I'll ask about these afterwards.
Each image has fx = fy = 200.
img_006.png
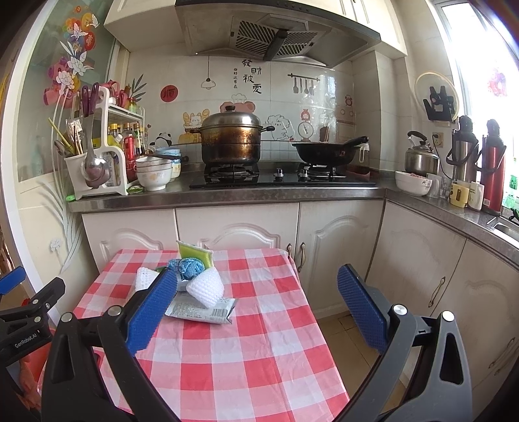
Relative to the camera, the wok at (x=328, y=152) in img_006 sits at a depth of 76.1 cm.
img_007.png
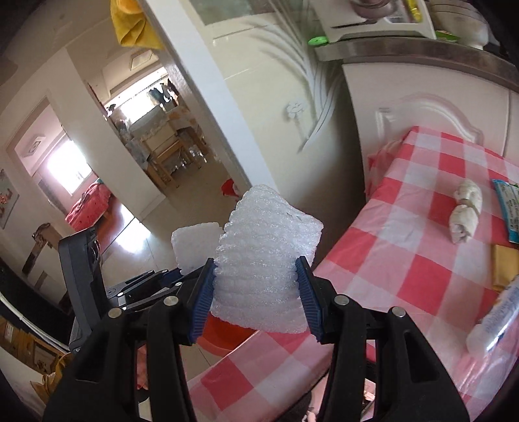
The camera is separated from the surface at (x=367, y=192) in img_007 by 51.7 cm.
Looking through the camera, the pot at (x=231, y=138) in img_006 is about 70.9 cm away.
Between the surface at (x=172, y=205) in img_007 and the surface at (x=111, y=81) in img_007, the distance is 403.4 cm.
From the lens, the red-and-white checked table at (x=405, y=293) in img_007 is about 15.2 cm away.
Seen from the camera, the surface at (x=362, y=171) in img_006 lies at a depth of 102.0 cm.
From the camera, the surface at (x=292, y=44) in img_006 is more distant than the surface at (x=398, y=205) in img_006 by 11.0 cm.
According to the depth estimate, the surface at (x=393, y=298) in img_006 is 64.3 cm from the camera.
